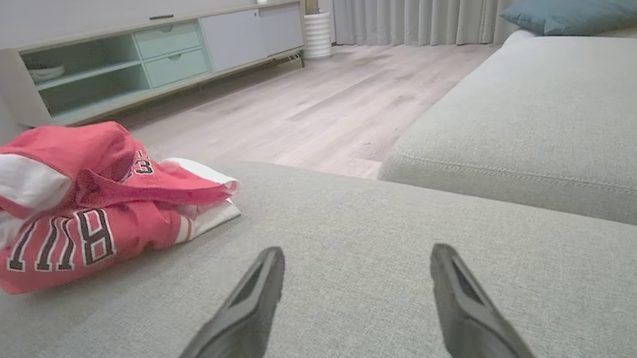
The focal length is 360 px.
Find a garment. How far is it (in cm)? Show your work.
Position in the image: (77, 207)
Endpoints: (72, 127), (118, 262)
Size in pixels = √((118 - 72)² + (262 - 127)²) = 143 px
Real size ≈ 12.9 cm
Distance = focal length · real size / size in pixels = 360 · 12.9 / 143 = 32.5 cm
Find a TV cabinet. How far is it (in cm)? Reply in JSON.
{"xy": [159, 54], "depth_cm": 200.6}
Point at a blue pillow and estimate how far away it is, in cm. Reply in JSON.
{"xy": [587, 7], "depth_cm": 126.4}
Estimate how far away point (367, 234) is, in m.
0.332
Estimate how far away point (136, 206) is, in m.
0.314
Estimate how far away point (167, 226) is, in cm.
32.2
